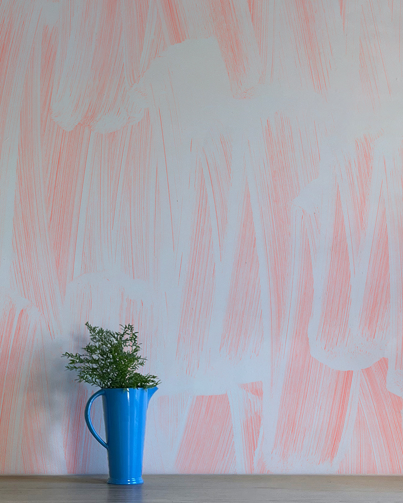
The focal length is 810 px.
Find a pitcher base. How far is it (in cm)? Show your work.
Location: (125, 481)
Endpoints: (106, 481), (143, 481)
Apparent size = 143 - 106 = 37 px
Physical size ≈ 8.6 cm
Depth = focal length · physical size / apparent size = 810 · 8.6 / 37 = 188.3 cm
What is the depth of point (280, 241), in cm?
211.1
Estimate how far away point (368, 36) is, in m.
2.19
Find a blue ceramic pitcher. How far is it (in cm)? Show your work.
Location: (123, 430)
Endpoints: (121, 388), (124, 483)
Apparent size = √((124 - 121)² + (483 - 388)²) = 95 px
Physical size ≈ 21.9 cm
Depth = focal length · physical size / apparent size = 810 · 21.9 / 95 = 186.7 cm
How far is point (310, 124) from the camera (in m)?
2.15
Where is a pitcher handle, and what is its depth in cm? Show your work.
Location: (89, 419)
Endpoints: (92, 395), (100, 444)
Apparent size = √((100 - 92)² + (444 - 395)²) = 50 px
Physical size ≈ 11.8 cm
Depth = focal length · physical size / apparent size = 810 · 11.8 / 50 = 191.2 cm
